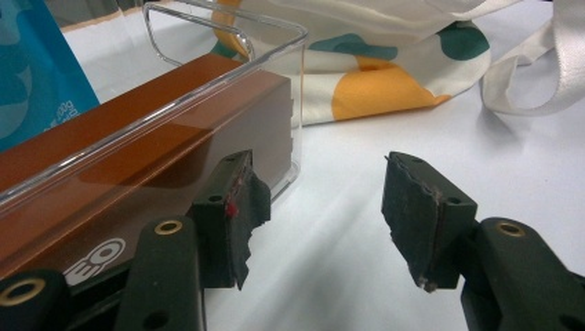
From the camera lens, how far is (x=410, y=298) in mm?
122

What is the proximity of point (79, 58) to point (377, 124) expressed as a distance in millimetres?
277

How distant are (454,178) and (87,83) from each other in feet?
0.67

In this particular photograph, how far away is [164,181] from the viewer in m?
0.09

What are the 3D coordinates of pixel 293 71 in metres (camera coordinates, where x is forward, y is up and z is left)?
(0.119, 0.038, 0.000)

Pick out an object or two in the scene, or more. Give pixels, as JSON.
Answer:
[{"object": "clear tray", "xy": [228, 42]}]

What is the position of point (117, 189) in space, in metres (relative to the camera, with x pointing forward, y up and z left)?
(0.082, -0.007, 0.048)

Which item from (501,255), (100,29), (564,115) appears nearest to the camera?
(501,255)

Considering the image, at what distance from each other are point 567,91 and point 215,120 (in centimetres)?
18.1

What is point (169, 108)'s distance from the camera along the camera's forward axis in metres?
0.08

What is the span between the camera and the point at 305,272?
0.426 ft

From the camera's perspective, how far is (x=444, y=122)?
20.5cm

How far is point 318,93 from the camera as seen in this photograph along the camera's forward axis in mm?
190

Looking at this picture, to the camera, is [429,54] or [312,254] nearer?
[312,254]

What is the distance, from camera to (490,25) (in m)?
0.34

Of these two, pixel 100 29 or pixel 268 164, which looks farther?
pixel 100 29

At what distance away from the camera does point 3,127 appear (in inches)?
4.59

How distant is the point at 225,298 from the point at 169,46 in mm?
261
